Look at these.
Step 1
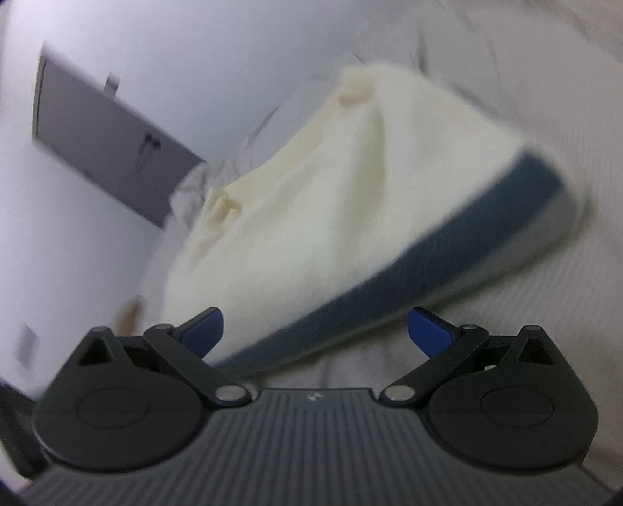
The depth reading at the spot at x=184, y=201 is 33.3 inches.
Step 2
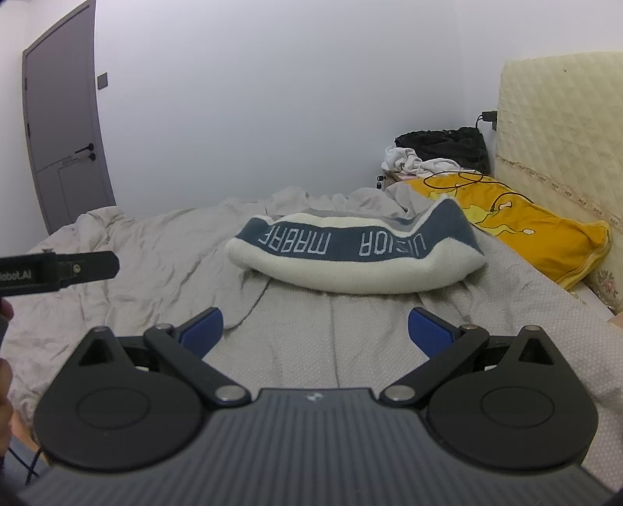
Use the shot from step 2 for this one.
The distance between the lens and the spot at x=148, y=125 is 49.2 inches.
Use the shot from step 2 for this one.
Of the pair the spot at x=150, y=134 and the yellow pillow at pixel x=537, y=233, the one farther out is the spot at x=150, y=134.
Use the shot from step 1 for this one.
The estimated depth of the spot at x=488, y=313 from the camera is 5.5 inches.
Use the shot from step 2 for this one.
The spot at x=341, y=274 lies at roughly 17.5 inches from the camera.
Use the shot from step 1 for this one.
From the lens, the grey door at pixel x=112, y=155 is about 59.6 inches away.
